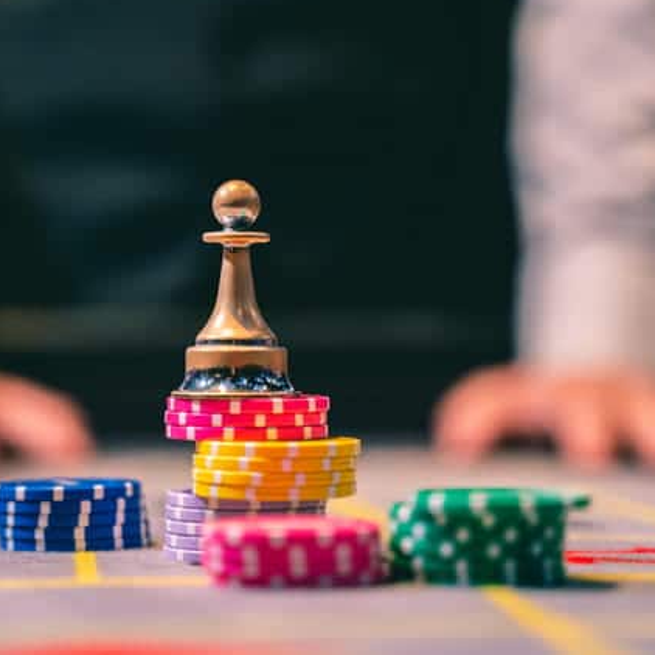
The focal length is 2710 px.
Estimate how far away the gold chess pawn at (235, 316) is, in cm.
70.5
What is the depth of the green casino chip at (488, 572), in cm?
61.1
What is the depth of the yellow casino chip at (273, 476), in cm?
65.6
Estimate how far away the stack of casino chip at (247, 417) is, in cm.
67.6
